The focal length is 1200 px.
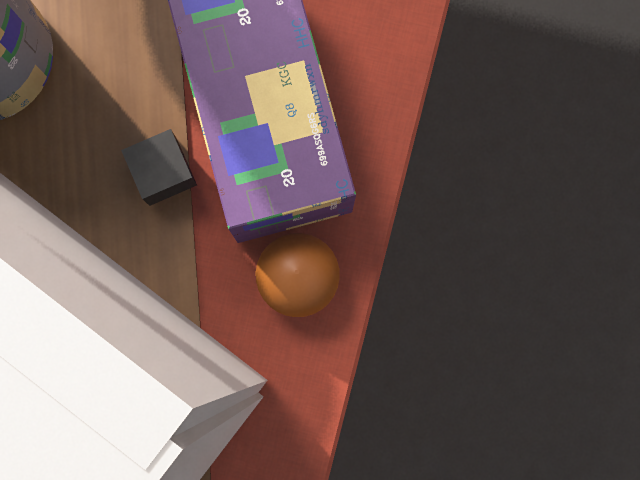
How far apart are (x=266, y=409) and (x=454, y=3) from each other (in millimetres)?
1023

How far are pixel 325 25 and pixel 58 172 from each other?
16.2 centimetres

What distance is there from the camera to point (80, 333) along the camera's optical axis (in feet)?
0.823

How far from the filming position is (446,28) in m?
1.546

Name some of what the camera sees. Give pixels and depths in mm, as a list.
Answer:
- cube (159, 167): 608 mm

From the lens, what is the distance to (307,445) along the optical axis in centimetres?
62.4

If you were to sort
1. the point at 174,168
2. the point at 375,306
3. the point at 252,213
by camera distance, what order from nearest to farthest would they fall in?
the point at 252,213 < the point at 174,168 < the point at 375,306

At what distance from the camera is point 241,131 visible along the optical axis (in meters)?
0.571

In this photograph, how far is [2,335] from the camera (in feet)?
0.823

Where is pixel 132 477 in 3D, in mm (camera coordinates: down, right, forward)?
(49, -39, 248)

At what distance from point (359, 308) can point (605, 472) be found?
3.131ft

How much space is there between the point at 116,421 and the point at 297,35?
0.355m

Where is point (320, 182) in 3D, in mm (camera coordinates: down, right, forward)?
(-27, 0, 568)

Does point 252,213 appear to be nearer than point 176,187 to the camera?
Yes

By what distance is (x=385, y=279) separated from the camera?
4.965ft

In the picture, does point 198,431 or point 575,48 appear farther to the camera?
point 575,48

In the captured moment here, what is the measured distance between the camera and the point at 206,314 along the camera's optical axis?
0.631 m

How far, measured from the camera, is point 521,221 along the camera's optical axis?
1.521 metres
